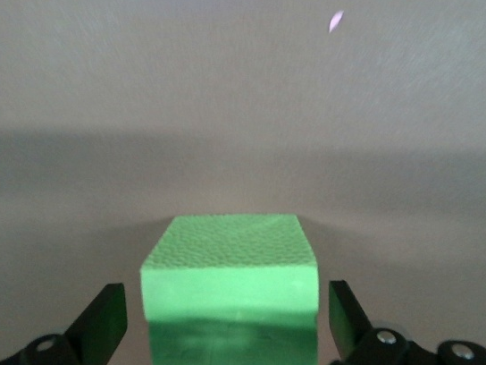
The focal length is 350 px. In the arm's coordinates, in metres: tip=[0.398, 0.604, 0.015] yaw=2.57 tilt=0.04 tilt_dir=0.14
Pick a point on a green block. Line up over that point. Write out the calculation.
Green block: at (230, 288)
Spot straight below the gripper: (228, 286)
Offset right in the image ≈ 0.005 m
Offset up in the image ≈ 0.024 m
Image right, in the arm's axes = (cos(yaw), sin(yaw)) = (cos(2.57), sin(2.57)) = (-0.841, 0.541)
Image up, in the arm's axes = (-sin(yaw), cos(yaw)) = (-0.541, -0.841)
Move = offset right × image right + offset up × image up = 0.005 × (-0.841, 0.541) + 0.024 × (-0.541, -0.841) = (-0.017, -0.017) m
Goal = tip + move = (0.398, 0.604) + (-0.017, -0.017) = (0.381, 0.587) m
Length of the move = √((-0.017)² + (-0.017)²) = 0.024 m
Already lined up (within 0.02 m)? 0.024 ≥ 0.02, so no
